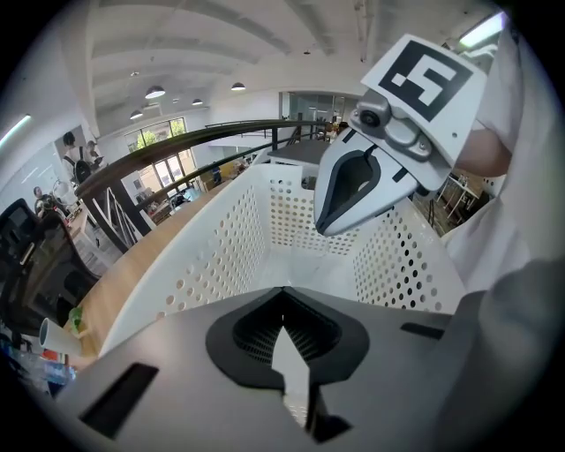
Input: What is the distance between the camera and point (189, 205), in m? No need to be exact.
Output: Approximately 0.51 m
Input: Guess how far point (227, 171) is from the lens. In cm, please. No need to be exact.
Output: Approximately 634 cm
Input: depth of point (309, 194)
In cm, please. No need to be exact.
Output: Approximately 24 cm
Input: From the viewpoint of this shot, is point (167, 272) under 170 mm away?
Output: Yes
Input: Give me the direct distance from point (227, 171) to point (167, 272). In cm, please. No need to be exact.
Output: Approximately 730 cm
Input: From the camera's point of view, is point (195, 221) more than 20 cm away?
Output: No
